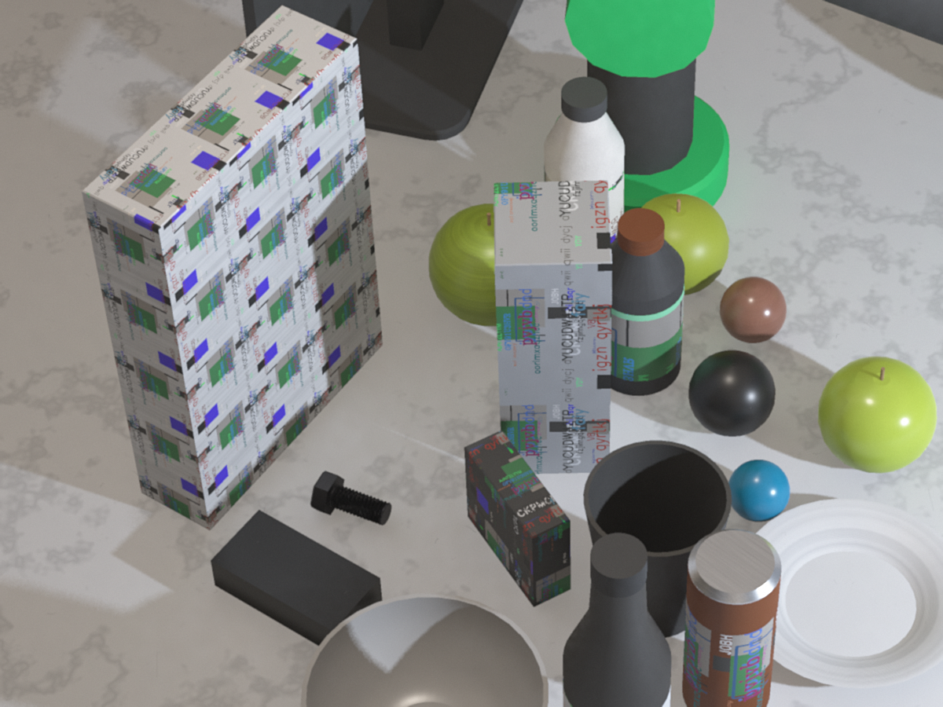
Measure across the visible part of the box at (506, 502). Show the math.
True size ≈ 11.0 cm
Opposite edges: (466, 446), (570, 589)
Size in the image = √((570 - 466)² + (589 - 446)²) = 177 px
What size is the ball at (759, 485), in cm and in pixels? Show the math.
True size ≈ 3.9 cm
Opposite edges: (756, 460), (764, 520)
Size in the image = √((764 - 756)² + (520 - 460)²) = 61 px
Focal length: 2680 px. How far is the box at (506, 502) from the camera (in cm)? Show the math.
Depth = focal length × true size / size in the image = 2680 × 11.0 / 177 = 166.6 cm
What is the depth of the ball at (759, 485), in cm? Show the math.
Depth = focal length × true size / size in the image = 2680 × 3.9 / 61 = 171.3 cm
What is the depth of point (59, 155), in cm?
195.1
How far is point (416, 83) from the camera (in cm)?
197.5
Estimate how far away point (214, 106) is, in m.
1.574
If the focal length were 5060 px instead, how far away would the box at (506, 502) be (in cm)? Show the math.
Depth = focal length × true size / size in the image = 5060 × 11.0 / 177 = 314.5 cm
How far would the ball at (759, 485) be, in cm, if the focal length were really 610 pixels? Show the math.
Depth = focal length × true size / size in the image = 610 × 3.9 / 61 = 39.0 cm
